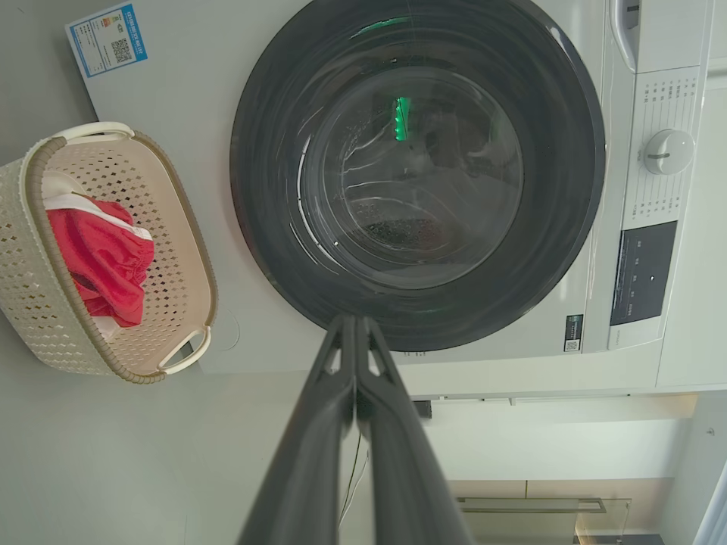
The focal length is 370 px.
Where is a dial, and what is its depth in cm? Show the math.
Location: (671, 148)
Edges: (644, 152), (694, 152)
Apparent size = 694 - 644 = 50 px
Real size ≈ 6.1 cm
Depth = focal length × real size / apparent size = 370 × 6.1 / 50 = 45.1 cm
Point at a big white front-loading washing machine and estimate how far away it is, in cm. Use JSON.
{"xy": [429, 148], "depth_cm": 48.4}
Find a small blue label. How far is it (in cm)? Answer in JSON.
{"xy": [108, 42], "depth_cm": 45.1}
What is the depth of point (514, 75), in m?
0.404
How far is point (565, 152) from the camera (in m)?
0.428
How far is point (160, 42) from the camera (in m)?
0.446
